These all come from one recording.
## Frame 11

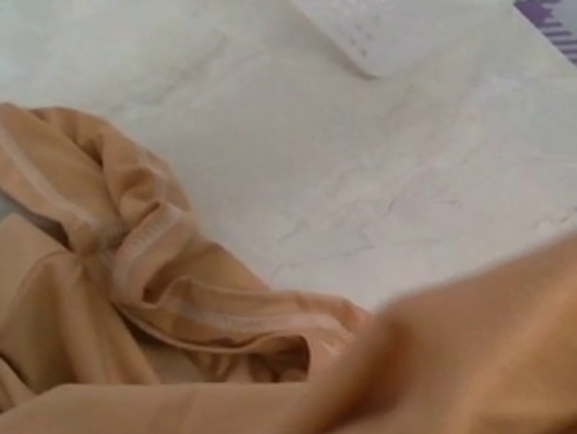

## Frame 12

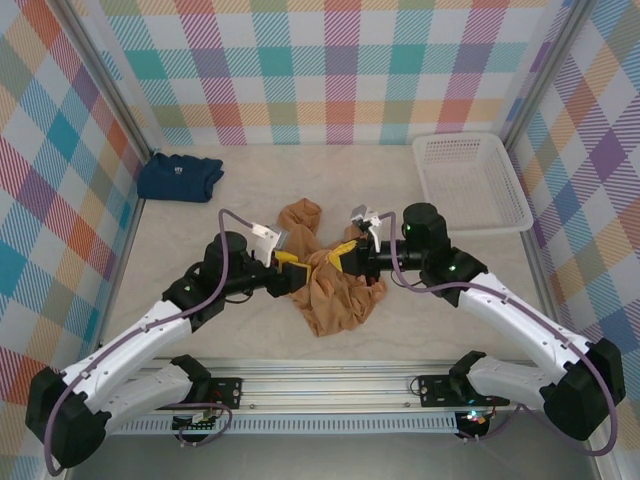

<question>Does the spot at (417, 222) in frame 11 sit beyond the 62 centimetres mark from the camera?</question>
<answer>No</answer>
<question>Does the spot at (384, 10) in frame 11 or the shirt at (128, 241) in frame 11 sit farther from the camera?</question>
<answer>The farther one is the spot at (384, 10) in frame 11.</answer>
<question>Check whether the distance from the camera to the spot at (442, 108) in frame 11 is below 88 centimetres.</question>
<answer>Yes</answer>
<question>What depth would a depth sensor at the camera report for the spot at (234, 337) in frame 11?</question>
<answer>Estimated at 30.5 centimetres.</answer>
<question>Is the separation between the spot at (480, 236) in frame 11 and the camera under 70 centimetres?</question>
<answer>Yes</answer>
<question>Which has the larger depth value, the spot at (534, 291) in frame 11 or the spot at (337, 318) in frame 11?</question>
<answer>That would be the spot at (337, 318) in frame 11.</answer>
